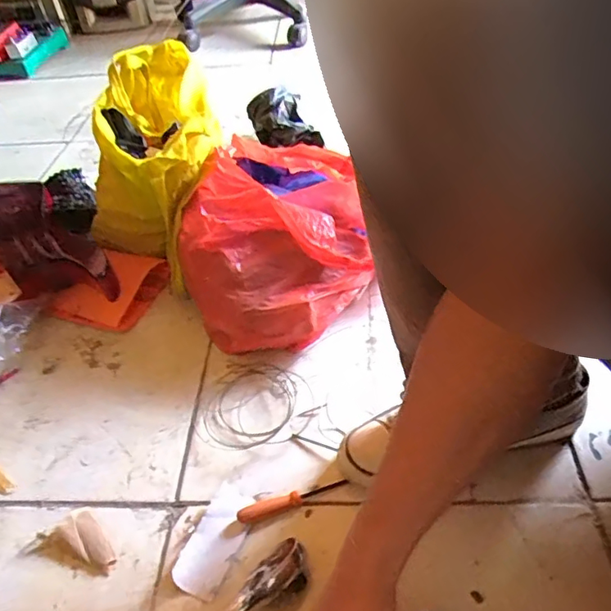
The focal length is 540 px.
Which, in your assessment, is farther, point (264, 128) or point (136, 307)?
point (264, 128)

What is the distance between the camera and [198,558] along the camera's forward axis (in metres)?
0.503

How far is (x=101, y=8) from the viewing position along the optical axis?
5.385 feet

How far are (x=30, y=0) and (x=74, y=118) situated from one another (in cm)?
65.5

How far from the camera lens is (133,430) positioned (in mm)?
611

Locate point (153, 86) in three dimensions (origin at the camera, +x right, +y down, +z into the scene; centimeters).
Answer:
(-21.8, -31.5, 78.2)

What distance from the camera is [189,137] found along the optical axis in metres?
0.672

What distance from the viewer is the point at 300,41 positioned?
4.738 feet

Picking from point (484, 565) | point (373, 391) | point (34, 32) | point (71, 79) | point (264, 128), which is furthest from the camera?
point (34, 32)

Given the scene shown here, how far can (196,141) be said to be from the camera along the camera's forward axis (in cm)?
68.9

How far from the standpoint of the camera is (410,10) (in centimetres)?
61.8

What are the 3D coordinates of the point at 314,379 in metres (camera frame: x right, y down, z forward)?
(0.011, 0.086, 0.630)

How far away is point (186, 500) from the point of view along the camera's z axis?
1.810 feet

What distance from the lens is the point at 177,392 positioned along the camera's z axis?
650mm

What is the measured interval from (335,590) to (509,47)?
71.5 cm

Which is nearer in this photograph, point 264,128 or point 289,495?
point 289,495

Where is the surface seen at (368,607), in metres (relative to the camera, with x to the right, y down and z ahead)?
(0.041, 0.197, 0.354)

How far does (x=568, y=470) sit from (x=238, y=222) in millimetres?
440

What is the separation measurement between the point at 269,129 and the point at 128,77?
0.243 metres

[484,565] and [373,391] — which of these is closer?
[484,565]

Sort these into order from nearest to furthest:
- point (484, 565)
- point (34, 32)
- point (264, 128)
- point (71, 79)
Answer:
point (484, 565) < point (264, 128) < point (71, 79) < point (34, 32)

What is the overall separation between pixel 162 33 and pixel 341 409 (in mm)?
1731

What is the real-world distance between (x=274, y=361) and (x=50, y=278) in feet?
1.117
